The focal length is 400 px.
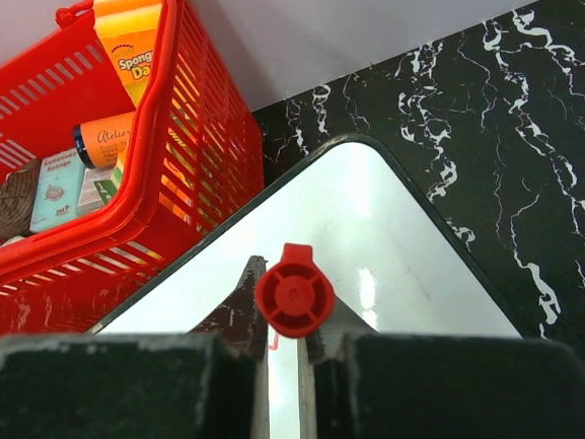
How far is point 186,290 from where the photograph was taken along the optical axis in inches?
8.80

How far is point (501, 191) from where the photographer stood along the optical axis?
379 millimetres

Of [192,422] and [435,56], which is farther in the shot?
[435,56]

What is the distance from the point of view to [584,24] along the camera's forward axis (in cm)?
42.5

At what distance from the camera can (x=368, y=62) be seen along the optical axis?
0.533 metres

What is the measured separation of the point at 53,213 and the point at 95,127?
124 mm

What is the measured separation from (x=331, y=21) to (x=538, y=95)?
24.8 cm

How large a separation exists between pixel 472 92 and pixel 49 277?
455 millimetres

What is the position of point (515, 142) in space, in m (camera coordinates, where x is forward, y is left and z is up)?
(0.396, -0.224, 0.077)

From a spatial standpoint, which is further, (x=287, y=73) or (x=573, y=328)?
(x=287, y=73)

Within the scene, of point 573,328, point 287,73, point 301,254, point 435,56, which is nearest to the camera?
point 301,254

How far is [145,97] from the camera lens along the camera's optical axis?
26.0 cm

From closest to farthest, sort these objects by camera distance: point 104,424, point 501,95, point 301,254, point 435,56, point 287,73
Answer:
point 104,424
point 301,254
point 501,95
point 435,56
point 287,73

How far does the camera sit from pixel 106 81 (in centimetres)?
48.4

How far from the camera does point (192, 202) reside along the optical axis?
0.302 metres

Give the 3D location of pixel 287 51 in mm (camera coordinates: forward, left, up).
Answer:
(512, 7, 218)

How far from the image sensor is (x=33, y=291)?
1.035 feet

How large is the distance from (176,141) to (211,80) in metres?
0.131

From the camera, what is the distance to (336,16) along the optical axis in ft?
1.560

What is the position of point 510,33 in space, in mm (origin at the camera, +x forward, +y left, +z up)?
(461, -256, 218)

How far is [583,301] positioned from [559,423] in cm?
33.9

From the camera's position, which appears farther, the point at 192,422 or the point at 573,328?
the point at 573,328

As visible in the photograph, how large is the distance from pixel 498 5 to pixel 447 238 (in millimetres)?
420
